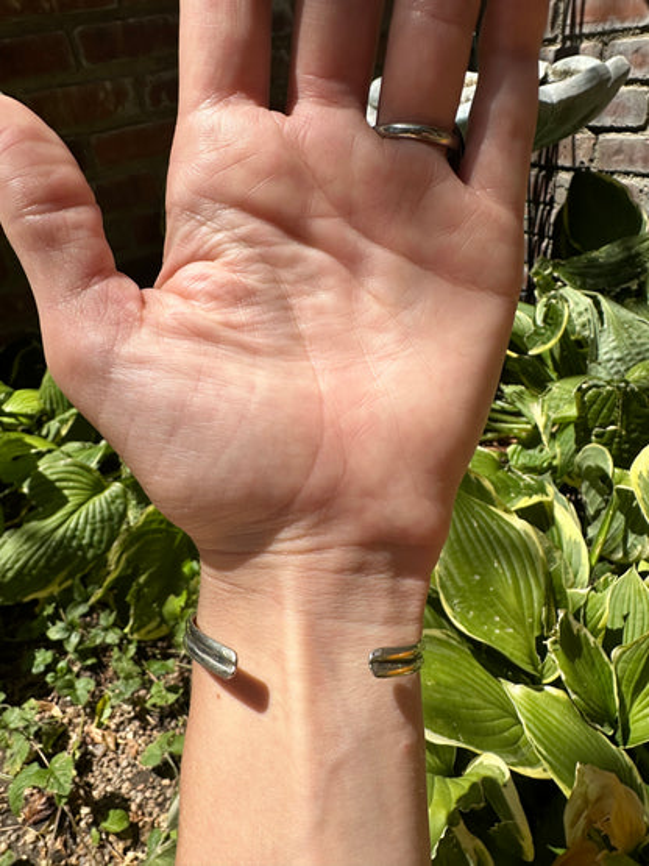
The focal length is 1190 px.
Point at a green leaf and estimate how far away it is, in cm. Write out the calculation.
Location: (495, 581)
Edges: (461, 490), (524, 670)
Size in the image = sqrt((524 - 461)^2 + (670 - 490)^2) = 191 px
Actual size ≈ 14.8 cm
Distance from the camera = focal length * actual size / size in the image = 1190 * 14.8 / 191 = 92.2 cm
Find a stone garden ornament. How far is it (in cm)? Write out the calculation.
Location: (557, 95)
Edges: (367, 114), (623, 83)
Size in the image = sqrt((623 - 367)^2 + (114 - 83)^2) = 258 px
Actual size ≈ 24.6 cm
Distance from the camera = focal length * actual size / size in the image = 1190 * 24.6 / 258 = 113.5 cm
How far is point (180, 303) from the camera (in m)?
0.700
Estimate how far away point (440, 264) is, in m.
0.713
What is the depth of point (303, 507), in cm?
69.2
